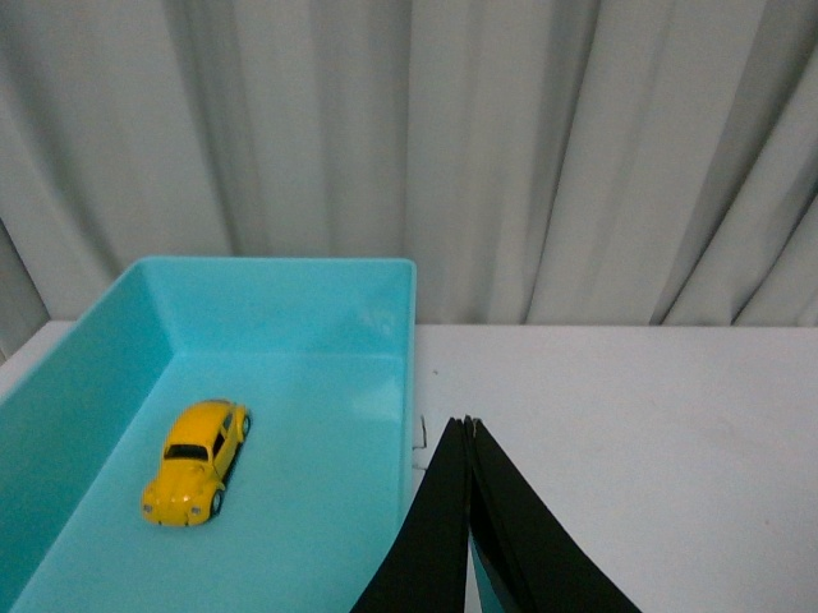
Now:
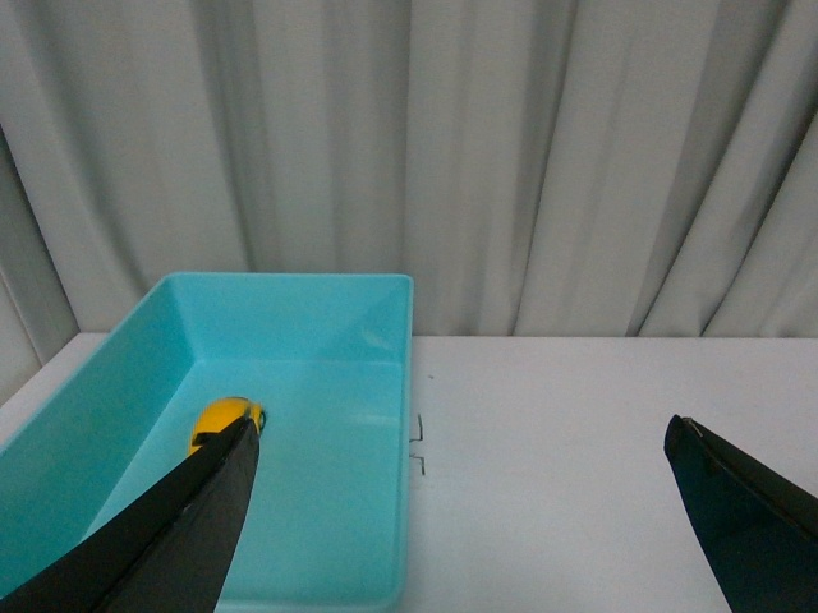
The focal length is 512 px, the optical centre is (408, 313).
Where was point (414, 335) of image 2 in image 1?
[417, 324]
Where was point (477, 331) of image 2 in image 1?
[486, 319]
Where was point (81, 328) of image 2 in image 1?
[51, 316]
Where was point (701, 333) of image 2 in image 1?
[732, 322]
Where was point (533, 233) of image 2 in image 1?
[551, 211]
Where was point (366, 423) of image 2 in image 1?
[363, 426]
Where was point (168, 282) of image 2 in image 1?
[140, 268]
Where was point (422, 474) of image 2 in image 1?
hidden
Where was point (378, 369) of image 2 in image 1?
[378, 363]
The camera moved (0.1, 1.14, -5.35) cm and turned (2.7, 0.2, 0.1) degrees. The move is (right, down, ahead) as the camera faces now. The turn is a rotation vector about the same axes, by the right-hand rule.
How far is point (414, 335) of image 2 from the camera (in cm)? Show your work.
In image 1: (417, 324)
Lens distortion: small
Corrected for the turn = (417, 324) rotated by (-2.7, -0.2, -0.1) degrees = (415, 348)
Shift in y = 348 - 335 = 13 px
Pixels from centre = 348 - 313 = 35 px
Depth = (focal length · move down - pixels from centre · move ahead) / shift = (512 · 1.14 - 35 · (-5.35)) / 13 = (583.68 - (-187.25)) / 13 = 770.93 / 13 = 59.3 cm
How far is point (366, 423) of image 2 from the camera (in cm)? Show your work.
In image 1: (363, 426)
Lens distortion: small
Corrected for the turn = (363, 426) rotated by (-2.7, -0.2, -0.1) degrees = (361, 452)
Shift in y = 452 - 423 = 29 px
Pixels from centre = 452 - 313 = 139 px
Depth = (focal length · move down - pixels from centre · move ahead) / shift = (512 · 1.14 - 139 · (-5.35)) / 29 = (583.68 - (-743.65)) / 29 = 1327.33 / 29 = 45.8 cm
